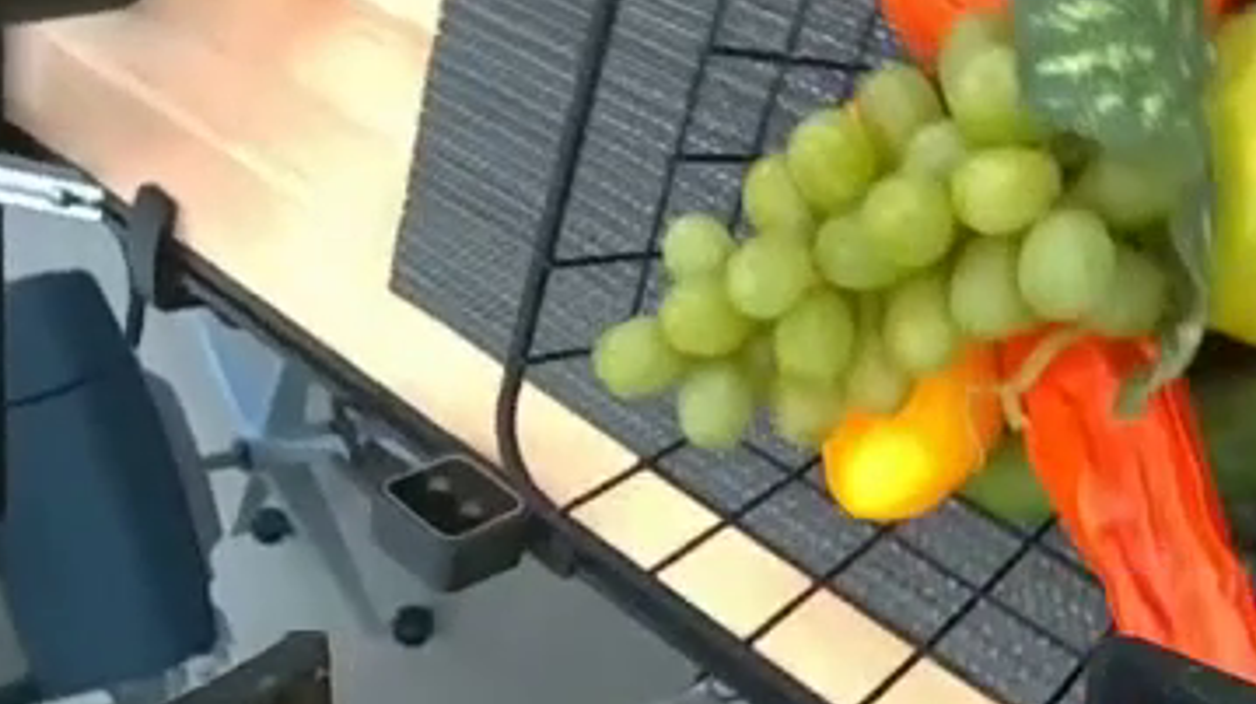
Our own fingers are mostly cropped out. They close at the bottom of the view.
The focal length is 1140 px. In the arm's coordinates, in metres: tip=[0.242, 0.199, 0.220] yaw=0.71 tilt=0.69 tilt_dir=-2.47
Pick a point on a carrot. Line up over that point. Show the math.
Carrot: pixel (1124, 471)
Going straight down, the gripper lands at: (1169, 386)
Offset right in the image ~ -0.007 m
Offset up in the image ~ -0.020 m
Image right, in the arm's axes = (cos(yaw), sin(yaw)) = (cos(0.71), sin(0.71)) = (0.758, 0.652)
Image up, in the arm's axes = (-sin(yaw), cos(yaw)) = (-0.652, 0.758)
Move = offset right * image right + offset up * image up = -0.007 * (0.758, 0.652) + (-0.020) * (-0.652, 0.758) = (0.008, -0.020) m
New position = tip + move = (0.242, 0.199) + (0.008, -0.020) = (0.250, 0.179) m
Length of the move = sqrt(0.008**2 + (-0.020)**2) = 0.022 m
Already lined up (within 0.02 m)? 0.022 >= 0.02, so no
